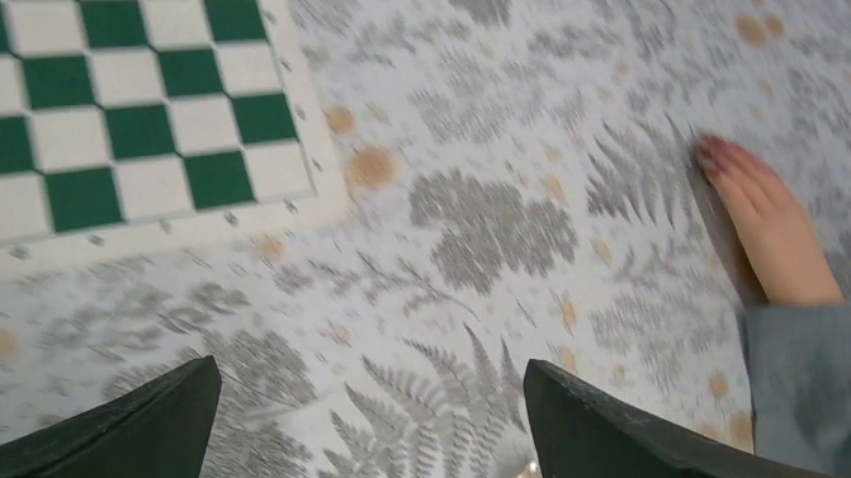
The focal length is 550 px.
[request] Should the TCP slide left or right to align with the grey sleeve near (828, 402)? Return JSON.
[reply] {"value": "right"}
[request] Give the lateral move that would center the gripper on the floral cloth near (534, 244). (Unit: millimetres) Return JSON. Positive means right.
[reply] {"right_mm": 115}
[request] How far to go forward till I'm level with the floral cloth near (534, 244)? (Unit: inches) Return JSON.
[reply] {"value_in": 7.8}
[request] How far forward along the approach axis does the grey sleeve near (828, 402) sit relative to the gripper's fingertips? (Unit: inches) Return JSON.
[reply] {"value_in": 4.4}
